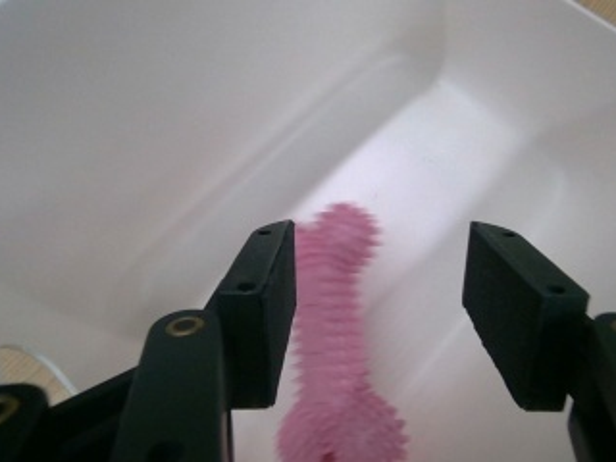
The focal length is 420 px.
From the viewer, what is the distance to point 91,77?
0.151 meters

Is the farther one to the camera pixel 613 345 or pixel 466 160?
pixel 466 160

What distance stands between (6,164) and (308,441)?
0.164 meters

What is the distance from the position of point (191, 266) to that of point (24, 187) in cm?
9.7

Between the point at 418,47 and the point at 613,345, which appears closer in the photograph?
the point at 613,345

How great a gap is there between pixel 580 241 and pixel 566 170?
1.84 inches

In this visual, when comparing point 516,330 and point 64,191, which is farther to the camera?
point 64,191

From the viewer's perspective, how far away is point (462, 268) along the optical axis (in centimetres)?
22.9

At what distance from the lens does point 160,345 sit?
6.7cm

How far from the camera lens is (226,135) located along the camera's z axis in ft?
0.742

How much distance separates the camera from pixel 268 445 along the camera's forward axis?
0.663 feet

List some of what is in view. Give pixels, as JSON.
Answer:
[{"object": "pink spiky bone toy", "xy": [343, 337]}]

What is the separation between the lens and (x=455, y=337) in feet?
0.714

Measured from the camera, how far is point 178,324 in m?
0.073

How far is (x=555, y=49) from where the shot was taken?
199 mm

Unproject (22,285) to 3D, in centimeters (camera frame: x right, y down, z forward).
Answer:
(-10.6, 2.0, 16.4)

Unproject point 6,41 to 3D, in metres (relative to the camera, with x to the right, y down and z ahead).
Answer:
(-0.085, -0.054, 0.125)

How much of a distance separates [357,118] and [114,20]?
15.0 centimetres
